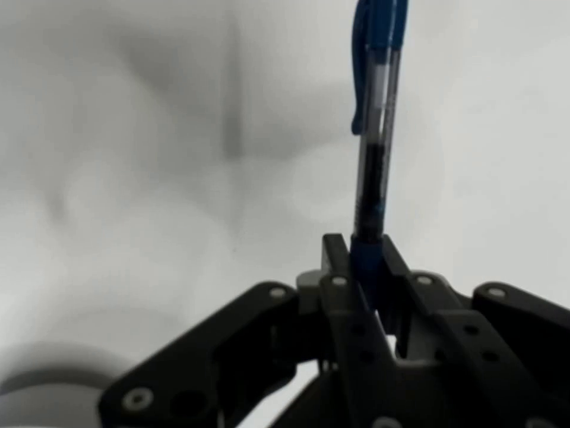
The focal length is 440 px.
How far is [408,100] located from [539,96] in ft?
0.281

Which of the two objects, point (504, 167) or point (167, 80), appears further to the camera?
point (504, 167)

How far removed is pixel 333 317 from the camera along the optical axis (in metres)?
0.104

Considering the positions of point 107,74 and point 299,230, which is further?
point 299,230

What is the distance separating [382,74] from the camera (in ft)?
0.449

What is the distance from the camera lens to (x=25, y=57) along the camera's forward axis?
23.7 centimetres

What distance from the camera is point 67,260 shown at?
0.953ft

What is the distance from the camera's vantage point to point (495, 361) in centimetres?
8.8

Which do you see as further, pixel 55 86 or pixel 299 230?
pixel 299 230

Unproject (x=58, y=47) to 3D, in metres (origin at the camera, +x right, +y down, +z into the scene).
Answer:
(-0.124, -0.091, 0.237)

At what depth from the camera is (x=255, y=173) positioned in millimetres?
281

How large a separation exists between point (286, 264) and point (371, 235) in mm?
166

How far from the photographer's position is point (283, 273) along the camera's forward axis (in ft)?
1.041

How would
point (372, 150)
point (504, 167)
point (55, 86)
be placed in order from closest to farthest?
point (372, 150)
point (55, 86)
point (504, 167)

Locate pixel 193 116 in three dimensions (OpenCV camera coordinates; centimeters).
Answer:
(-5.5, -5.9, 26.1)

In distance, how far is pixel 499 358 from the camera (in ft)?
0.293

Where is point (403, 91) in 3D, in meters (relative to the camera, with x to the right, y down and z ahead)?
(0.073, -0.075, 0.270)

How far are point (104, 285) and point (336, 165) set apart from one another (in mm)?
181

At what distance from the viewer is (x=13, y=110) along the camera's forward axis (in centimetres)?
24.7

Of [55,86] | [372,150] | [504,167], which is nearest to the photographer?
[372,150]

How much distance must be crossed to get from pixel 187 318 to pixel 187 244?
65mm

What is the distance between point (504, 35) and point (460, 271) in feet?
0.540

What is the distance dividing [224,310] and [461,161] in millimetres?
232
